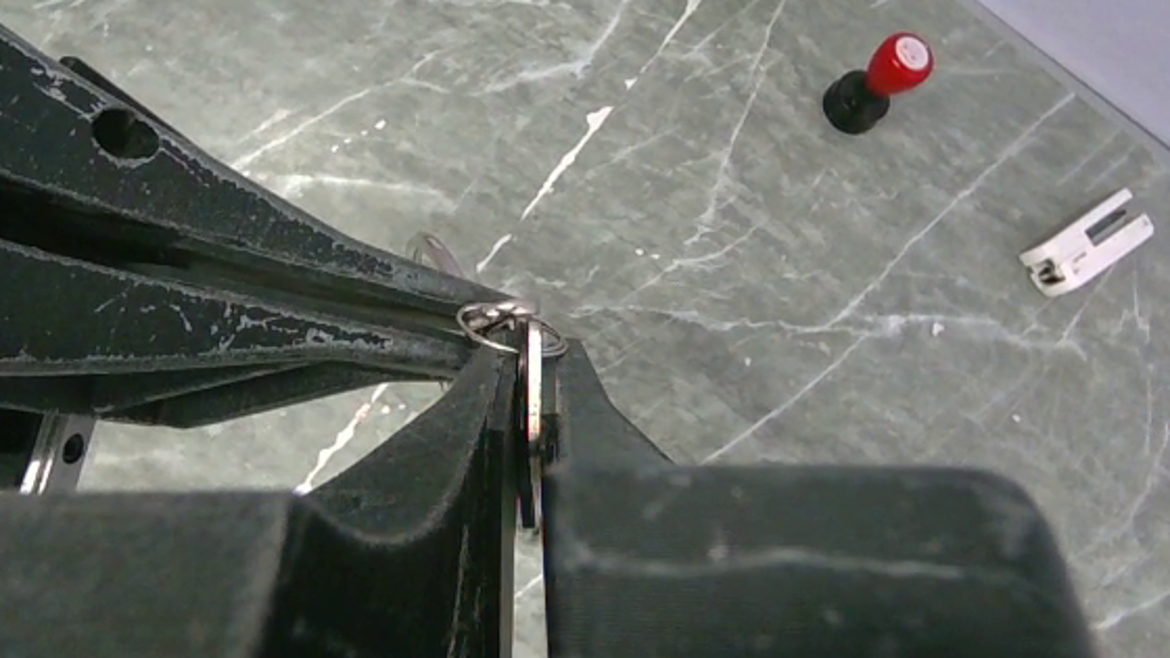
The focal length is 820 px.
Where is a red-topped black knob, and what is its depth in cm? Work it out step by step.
Location: (901, 63)
Edges: (833, 122), (924, 44)
Size in the image = √((924 - 833)² + (122 - 44)²) = 120 px
Actual size ≈ 7.8 cm
Depth = focal length · actual size / size in the image = 820 · 7.8 / 120 = 53.3 cm
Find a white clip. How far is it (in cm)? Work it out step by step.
Location: (1106, 235)
Edges: (1074, 224), (1104, 270)
Size in the image = √((1104 - 1074)² + (270 - 224)²) = 55 px
Actual size ≈ 3.6 cm
Depth = focal length · actual size / size in the image = 820 · 3.6 / 55 = 53.7 cm
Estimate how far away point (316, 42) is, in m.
0.495
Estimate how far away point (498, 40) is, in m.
0.527
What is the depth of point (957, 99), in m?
0.605
